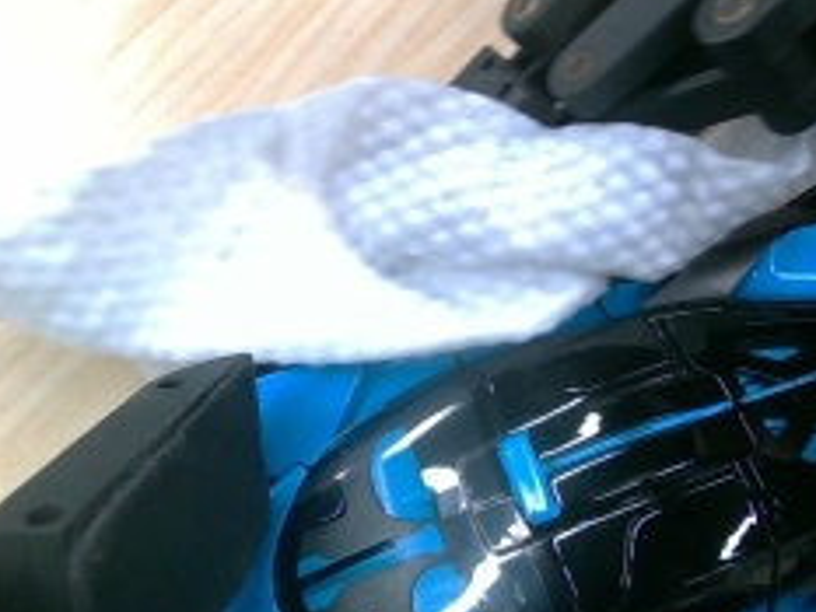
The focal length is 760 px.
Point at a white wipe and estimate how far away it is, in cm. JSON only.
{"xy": [376, 222], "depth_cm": 10.3}
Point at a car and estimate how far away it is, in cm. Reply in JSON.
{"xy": [583, 543], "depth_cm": 8.9}
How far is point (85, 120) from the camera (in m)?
0.161
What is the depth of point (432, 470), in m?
0.098
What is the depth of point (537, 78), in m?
0.115
